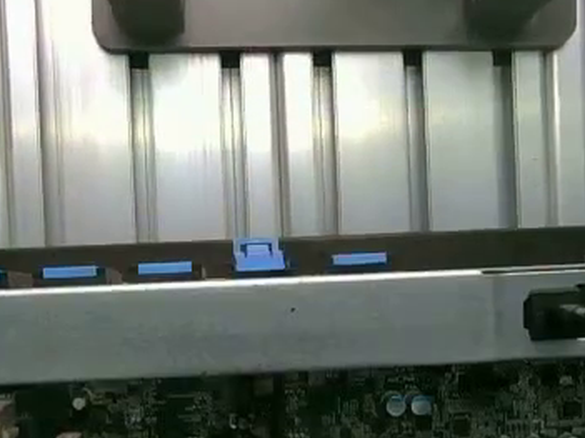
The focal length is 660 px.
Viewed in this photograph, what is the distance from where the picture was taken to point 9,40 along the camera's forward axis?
283 mm

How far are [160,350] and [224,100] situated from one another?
19.2 centimetres

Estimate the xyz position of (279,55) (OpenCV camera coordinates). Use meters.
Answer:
(-0.006, -0.070, 0.294)

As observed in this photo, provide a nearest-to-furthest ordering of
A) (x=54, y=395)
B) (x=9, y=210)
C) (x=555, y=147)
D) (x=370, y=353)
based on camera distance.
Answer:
1. (x=370, y=353)
2. (x=54, y=395)
3. (x=9, y=210)
4. (x=555, y=147)

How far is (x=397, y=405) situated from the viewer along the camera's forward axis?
257 millimetres

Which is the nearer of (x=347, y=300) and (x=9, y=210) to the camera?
(x=347, y=300)

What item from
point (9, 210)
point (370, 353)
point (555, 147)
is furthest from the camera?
point (555, 147)

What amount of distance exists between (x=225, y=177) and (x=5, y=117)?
0.098 meters

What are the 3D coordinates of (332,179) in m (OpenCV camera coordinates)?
(0.017, -0.017, 0.291)

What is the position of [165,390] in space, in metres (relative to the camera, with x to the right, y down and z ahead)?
(-0.051, 0.069, 0.256)

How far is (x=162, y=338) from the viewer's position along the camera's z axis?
0.372ft

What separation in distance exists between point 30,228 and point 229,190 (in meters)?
0.087

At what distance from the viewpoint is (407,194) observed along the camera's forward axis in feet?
0.957

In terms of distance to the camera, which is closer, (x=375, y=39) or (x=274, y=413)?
(x=274, y=413)

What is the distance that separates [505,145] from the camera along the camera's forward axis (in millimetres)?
298

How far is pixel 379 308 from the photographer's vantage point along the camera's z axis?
4.62 inches

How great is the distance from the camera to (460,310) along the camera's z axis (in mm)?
119

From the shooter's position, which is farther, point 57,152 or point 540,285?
point 57,152

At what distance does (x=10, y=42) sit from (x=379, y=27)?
15.9 centimetres

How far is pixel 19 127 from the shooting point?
0.916 ft

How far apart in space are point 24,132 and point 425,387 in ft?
0.657

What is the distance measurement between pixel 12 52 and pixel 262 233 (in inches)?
5.25

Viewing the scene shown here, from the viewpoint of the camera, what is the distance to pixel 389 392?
0.264 meters
